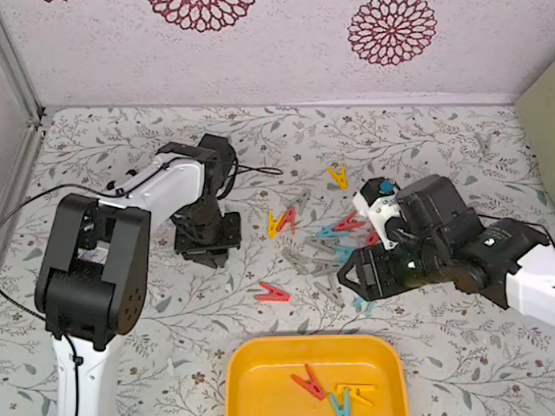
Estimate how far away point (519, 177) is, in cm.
113.9
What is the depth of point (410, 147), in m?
1.19
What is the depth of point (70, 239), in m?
0.59
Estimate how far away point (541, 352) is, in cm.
91.3
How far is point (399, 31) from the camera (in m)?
1.16
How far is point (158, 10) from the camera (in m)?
1.11
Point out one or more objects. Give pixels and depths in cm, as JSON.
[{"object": "red clothespin near tray", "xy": [275, 294], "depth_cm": 96.7}]
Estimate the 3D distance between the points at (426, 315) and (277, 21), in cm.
59.3
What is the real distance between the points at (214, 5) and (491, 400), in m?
0.80
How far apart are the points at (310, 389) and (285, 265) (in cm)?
21.5
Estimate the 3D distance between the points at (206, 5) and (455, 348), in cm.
73.0
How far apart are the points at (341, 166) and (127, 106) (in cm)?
47.6
